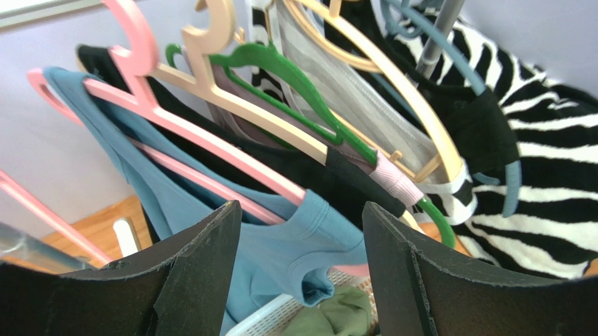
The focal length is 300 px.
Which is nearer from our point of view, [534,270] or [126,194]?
[534,270]

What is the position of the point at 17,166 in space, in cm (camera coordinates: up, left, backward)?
(0.8, 47.6, -49.9)

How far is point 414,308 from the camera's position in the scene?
0.261ft

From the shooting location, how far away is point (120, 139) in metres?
0.296

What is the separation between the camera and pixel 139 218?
671 millimetres

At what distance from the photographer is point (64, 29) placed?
39.7 cm

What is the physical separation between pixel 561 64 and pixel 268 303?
70.9cm

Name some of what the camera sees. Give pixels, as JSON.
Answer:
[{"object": "pink hanger", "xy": [189, 135]}]

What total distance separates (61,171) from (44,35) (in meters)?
0.264

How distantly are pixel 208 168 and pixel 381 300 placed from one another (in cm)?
24.4

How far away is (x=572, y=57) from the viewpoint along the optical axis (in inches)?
22.39

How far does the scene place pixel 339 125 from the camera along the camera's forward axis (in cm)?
26.6

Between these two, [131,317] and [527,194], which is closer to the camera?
[131,317]

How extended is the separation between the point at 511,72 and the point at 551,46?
95 millimetres

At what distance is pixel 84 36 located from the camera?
414 millimetres

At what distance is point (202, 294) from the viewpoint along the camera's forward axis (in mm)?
93

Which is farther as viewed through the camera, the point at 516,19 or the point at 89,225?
the point at 89,225

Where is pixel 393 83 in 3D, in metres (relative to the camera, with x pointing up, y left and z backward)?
(0.078, -0.081, -0.270)
